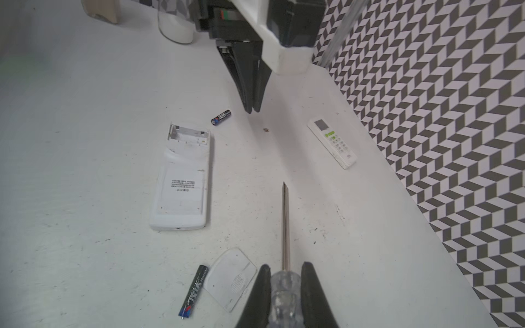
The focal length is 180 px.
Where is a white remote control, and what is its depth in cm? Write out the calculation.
Pixel: (327, 135)
Edges: (313, 118), (351, 164)
Size in the image = sqrt((351 - 313)^2 + (164 - 118)^2) = 60 px
Real size: about 14.0 cm
Depth = focal length * real size / size in the image = 180 * 14.0 / 60 = 42.0 cm
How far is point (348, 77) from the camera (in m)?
0.664
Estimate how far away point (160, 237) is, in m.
0.195
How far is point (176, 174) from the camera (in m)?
0.226
